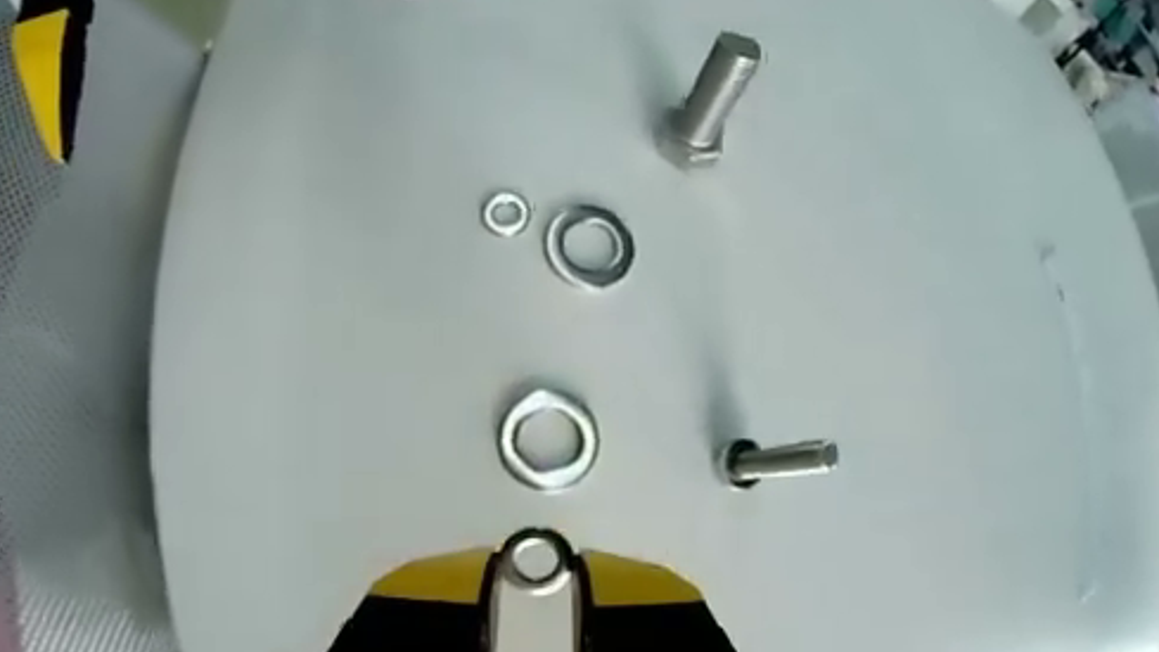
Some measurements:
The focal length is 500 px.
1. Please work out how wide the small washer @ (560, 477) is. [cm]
3.4 cm.
